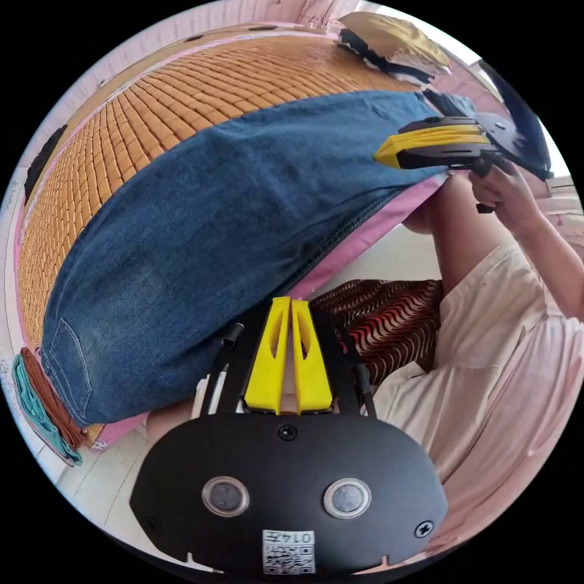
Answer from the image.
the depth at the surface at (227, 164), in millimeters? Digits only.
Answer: 193
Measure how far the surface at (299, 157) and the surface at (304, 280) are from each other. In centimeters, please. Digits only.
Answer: 19.0
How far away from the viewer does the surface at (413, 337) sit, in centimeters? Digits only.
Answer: 30.0
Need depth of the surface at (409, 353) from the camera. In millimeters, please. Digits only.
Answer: 286
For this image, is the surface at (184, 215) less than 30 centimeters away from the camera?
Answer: Yes.
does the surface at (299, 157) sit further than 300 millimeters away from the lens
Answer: No.
